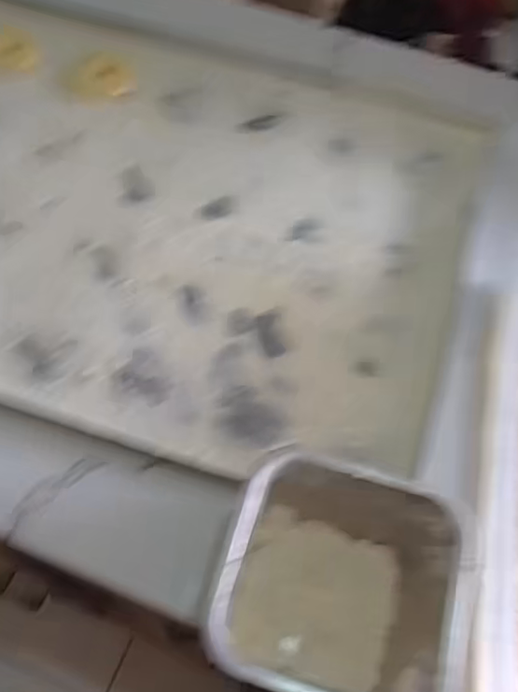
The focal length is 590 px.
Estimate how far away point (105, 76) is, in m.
0.575
